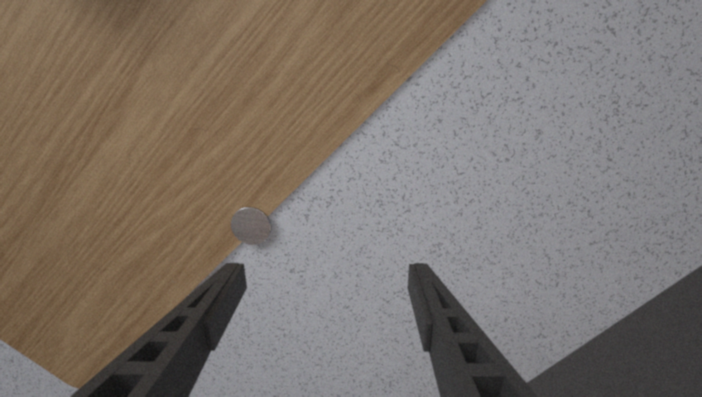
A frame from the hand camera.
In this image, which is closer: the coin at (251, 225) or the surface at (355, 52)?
surface at (355, 52)
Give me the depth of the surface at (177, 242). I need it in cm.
20.0
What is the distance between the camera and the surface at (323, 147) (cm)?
17.9
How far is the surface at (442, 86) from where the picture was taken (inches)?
6.6
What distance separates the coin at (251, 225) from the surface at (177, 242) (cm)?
4.9
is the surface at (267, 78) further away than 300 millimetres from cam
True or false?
False.
